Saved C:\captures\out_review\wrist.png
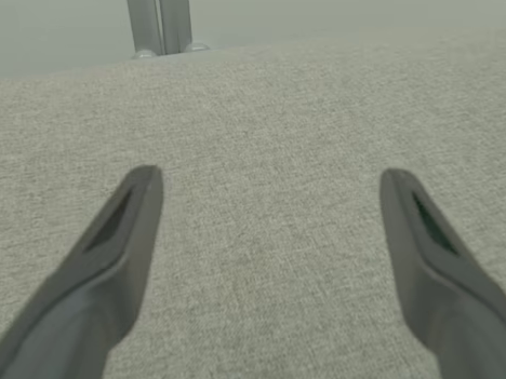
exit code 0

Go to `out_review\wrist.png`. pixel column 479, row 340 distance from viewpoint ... 7.4 cm.
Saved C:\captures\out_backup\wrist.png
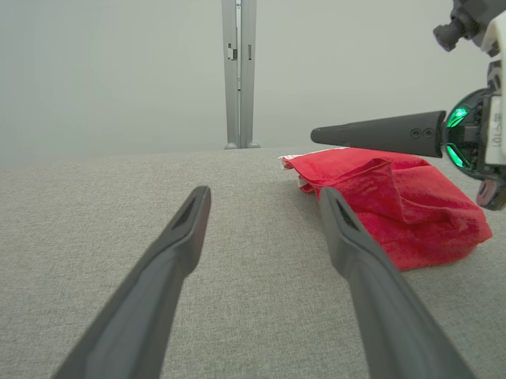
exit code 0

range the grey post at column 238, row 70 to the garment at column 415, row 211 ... 57.5 cm.
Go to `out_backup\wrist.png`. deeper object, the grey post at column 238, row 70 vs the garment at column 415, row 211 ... The grey post.
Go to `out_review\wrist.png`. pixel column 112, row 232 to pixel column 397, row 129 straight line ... 18.9 cm.
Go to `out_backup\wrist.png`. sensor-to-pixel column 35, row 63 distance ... 57.8 cm.
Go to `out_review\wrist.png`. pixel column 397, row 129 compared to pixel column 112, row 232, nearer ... Pixel column 112, row 232.
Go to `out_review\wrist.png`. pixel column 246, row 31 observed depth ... 68.3 cm.
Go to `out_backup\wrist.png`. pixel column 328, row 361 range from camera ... 17.6 cm.
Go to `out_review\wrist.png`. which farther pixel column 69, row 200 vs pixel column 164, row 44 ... Pixel column 164, row 44.
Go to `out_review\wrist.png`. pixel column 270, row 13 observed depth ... 67.8 cm.
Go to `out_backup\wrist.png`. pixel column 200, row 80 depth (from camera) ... 66.6 cm.
